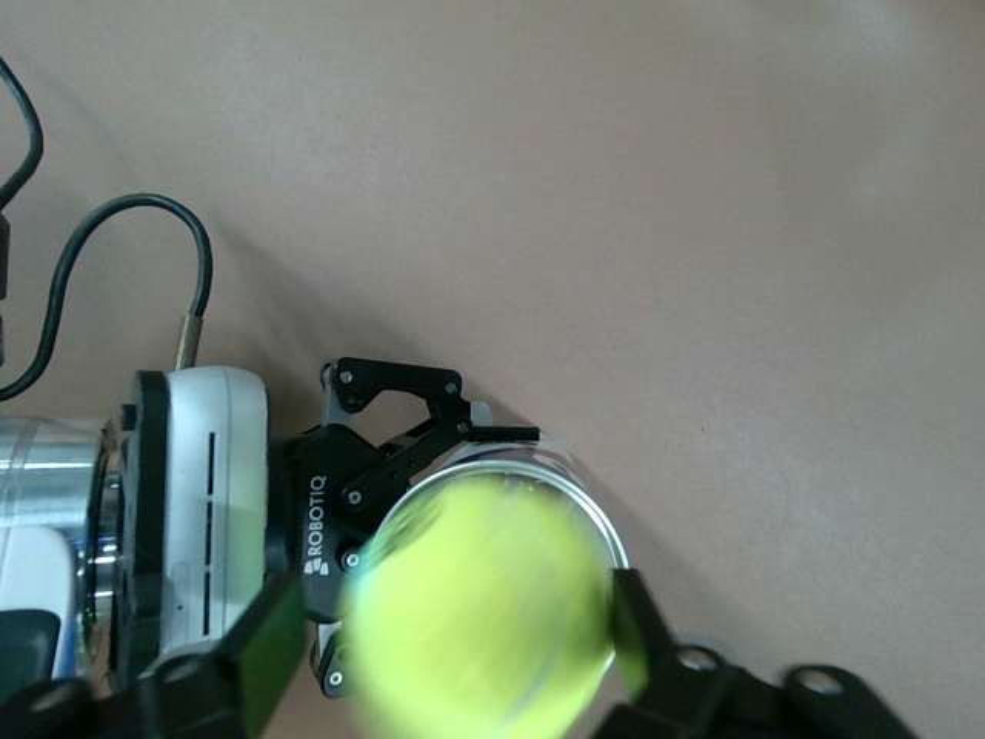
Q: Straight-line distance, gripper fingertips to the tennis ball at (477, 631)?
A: roughly 1.6 centimetres
